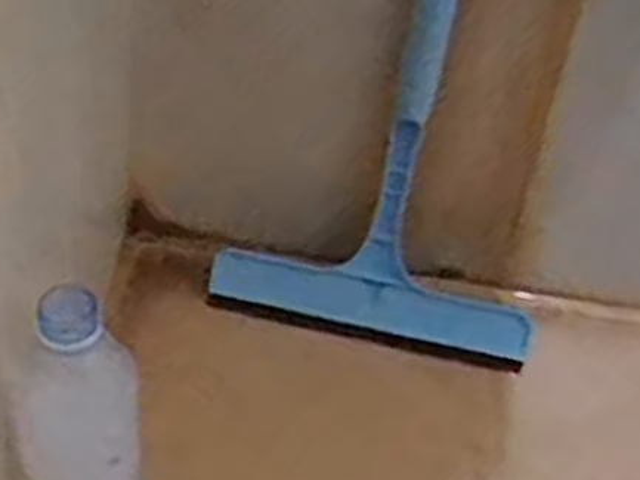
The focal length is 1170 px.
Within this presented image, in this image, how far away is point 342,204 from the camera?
938 mm

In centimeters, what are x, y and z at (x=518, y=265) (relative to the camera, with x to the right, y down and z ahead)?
(15.9, 2.1, 95.3)

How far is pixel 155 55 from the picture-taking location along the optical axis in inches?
35.43

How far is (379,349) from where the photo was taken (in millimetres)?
890

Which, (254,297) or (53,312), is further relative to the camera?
(254,297)

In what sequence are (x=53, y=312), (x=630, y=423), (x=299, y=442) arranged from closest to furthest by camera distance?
(x=53, y=312)
(x=299, y=442)
(x=630, y=423)

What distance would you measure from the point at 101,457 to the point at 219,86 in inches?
14.95

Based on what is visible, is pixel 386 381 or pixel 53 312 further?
pixel 386 381

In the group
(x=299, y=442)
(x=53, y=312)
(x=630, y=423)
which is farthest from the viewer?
(x=630, y=423)

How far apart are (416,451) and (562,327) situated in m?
0.186

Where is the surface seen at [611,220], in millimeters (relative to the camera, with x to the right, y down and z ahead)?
(213, -14, 871)

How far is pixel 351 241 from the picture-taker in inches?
38.09

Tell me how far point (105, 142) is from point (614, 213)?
1.365 feet

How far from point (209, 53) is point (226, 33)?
0.033 metres

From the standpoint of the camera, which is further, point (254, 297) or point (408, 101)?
point (254, 297)

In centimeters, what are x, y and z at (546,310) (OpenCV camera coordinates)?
(18.8, 5.9, 98.4)

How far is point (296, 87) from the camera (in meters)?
0.861

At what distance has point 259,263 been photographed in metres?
0.916

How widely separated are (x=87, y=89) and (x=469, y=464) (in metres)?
0.425

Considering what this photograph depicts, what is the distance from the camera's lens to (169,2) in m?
0.855

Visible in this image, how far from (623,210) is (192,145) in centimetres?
34.1

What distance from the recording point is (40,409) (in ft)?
1.928

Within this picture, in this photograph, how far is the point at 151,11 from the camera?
869 millimetres
